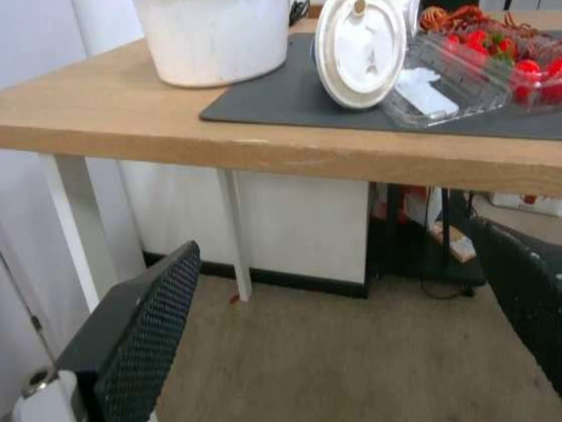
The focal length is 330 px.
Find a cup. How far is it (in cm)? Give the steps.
Position in the image: (362, 40)
Edges: (314, 42), (406, 42)
Size in pixels = 406 - 314 = 92 px
Real size ≈ 8.8 cm
Depth = focal length · real size / size in pixels = 330 · 8.8 / 92 = 31.6 cm
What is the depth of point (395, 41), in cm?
30.4
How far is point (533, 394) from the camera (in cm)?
90.6
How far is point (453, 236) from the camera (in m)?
1.256
